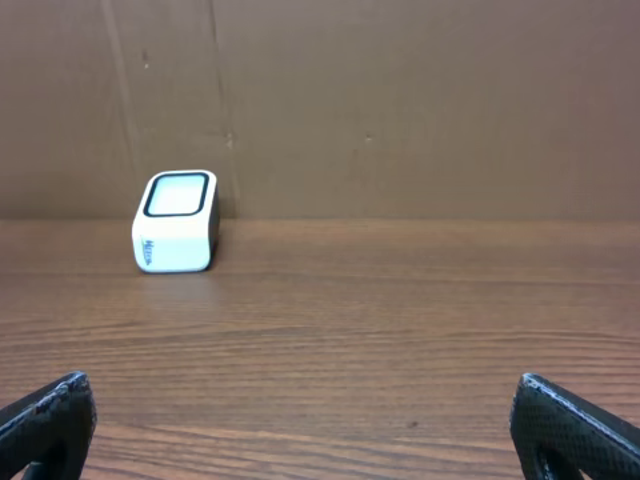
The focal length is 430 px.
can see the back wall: yes
